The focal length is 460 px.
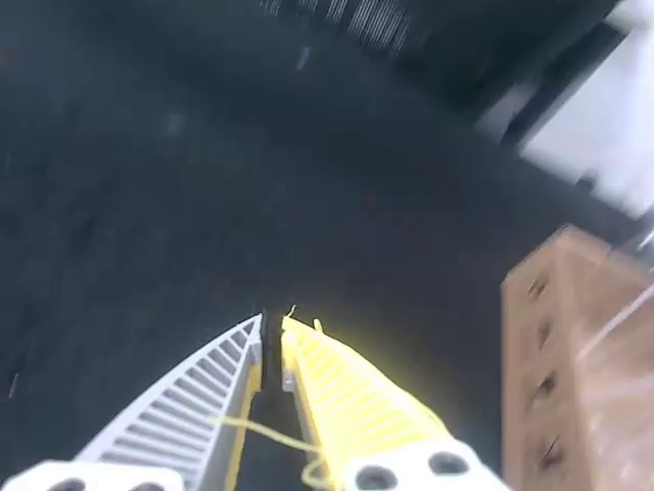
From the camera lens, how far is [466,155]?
1.165 ft

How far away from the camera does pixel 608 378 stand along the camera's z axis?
0.853 ft

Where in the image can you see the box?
(572, 358)

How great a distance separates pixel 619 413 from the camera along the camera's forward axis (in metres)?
0.249

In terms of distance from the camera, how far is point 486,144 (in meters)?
0.372

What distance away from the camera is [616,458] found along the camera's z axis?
232 millimetres
